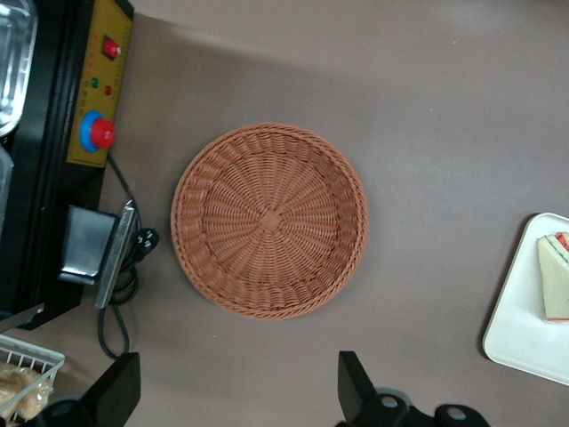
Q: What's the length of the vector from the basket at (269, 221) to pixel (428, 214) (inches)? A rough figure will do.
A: 10
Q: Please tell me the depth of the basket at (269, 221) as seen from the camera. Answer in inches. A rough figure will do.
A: 21
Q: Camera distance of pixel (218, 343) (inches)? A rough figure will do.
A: 23
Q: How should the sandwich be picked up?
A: Gently, without squashing it
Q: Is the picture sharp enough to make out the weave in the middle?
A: Yes, the weave is clear
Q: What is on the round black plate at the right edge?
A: The plate there is white with rounded corners, not round and black, and it holds what looks like a sandwich.
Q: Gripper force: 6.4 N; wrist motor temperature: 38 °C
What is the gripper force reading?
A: 6.4 N
